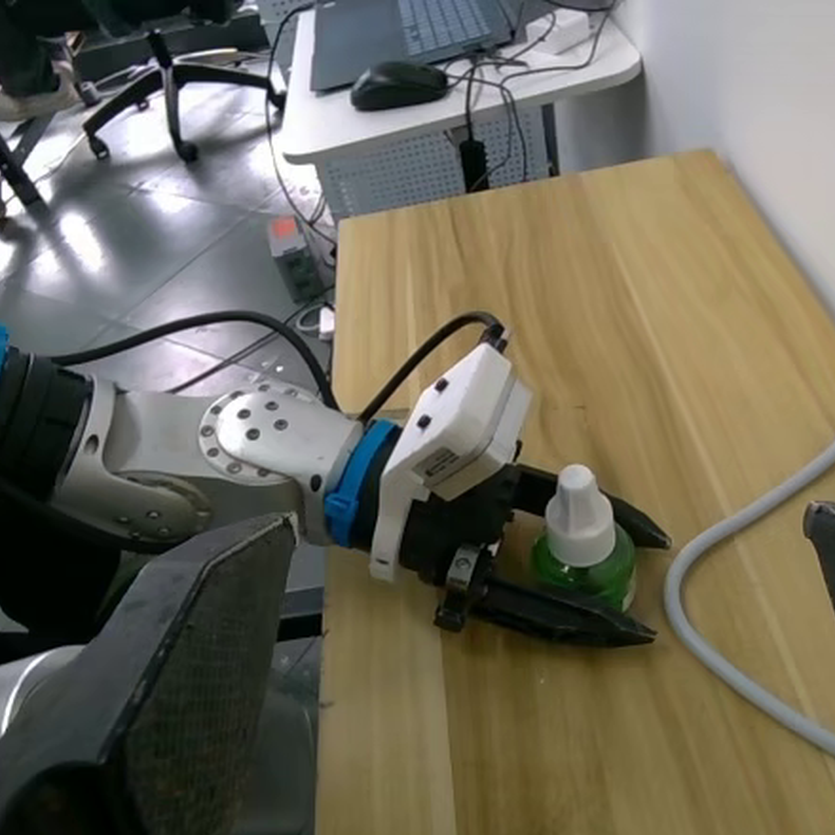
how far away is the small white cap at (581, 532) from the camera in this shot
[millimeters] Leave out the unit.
308
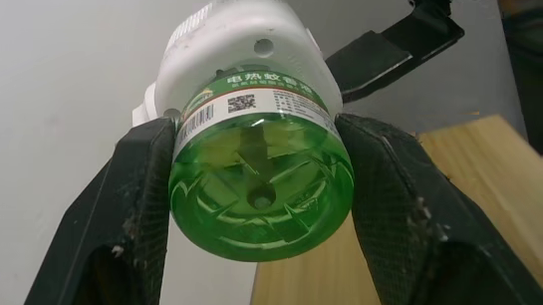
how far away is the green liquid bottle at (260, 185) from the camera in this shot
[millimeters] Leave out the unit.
83
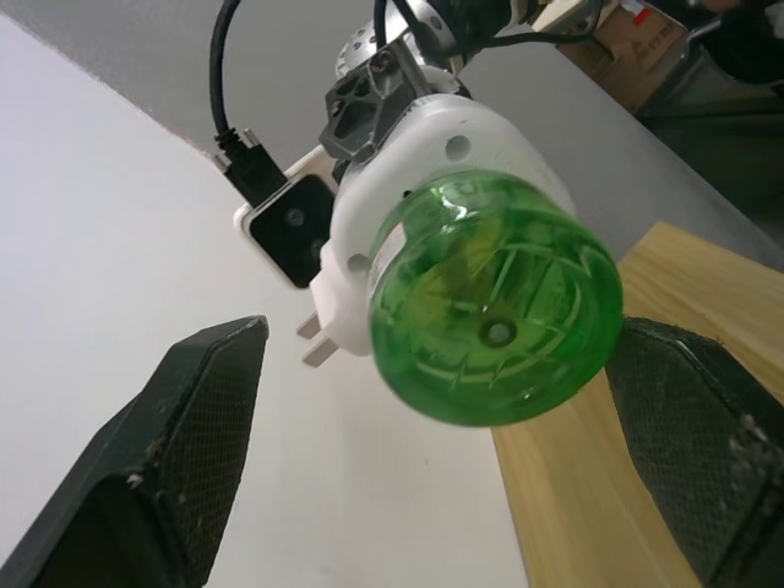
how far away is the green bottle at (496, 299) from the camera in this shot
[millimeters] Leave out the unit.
84
